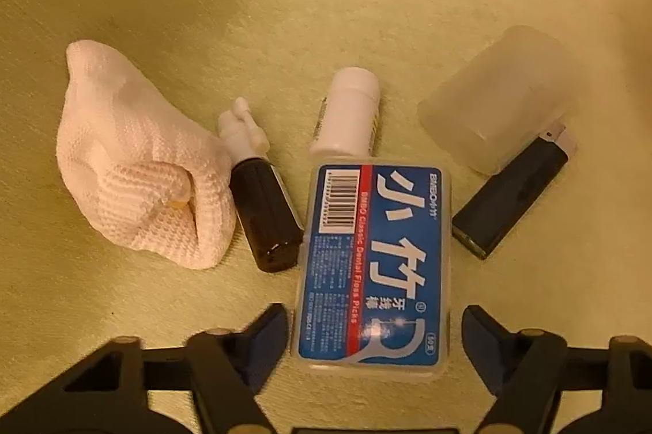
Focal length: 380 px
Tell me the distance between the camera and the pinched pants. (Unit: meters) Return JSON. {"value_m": null}
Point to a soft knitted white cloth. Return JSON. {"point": [138, 164]}
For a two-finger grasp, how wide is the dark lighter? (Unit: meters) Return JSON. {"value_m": 0.021}
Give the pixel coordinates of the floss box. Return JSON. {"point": [372, 266]}
